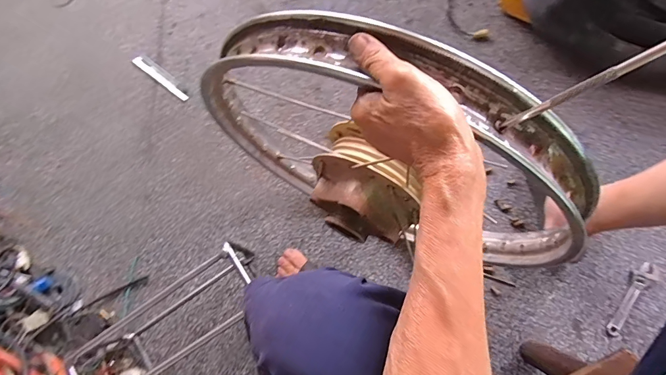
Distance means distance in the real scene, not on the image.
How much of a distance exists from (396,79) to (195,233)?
1.942 ft

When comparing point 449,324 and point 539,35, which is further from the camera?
point 539,35

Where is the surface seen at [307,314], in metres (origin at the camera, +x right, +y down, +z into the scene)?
(-0.016, 0.080, 0.237)

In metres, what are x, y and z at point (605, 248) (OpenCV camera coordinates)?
(0.502, 0.112, 0.692)

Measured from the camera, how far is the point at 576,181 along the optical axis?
0.33 meters

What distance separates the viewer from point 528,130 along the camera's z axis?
29.0 cm

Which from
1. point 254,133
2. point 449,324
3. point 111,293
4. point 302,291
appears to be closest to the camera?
point 449,324

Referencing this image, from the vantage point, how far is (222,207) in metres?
0.73

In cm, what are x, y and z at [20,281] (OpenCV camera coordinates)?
(-57.2, 17.2, 68.9)

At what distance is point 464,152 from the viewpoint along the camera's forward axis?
22.9 cm

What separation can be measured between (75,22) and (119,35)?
125 millimetres

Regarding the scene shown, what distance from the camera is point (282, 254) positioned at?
68.4cm

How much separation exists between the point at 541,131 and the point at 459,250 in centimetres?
13.7

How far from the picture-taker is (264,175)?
751mm

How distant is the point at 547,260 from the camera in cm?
44.9

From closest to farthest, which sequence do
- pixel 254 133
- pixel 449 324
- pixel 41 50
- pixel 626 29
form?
pixel 449 324, pixel 254 133, pixel 626 29, pixel 41 50

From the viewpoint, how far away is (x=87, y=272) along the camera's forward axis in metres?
0.71

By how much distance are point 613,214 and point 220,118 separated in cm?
55.9

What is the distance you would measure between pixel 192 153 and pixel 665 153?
94.3cm

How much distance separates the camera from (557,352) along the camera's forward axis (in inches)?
21.91

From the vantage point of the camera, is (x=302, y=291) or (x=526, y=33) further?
(x=526, y=33)

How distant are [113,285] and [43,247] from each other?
6.68 inches

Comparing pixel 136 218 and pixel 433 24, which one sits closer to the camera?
pixel 136 218
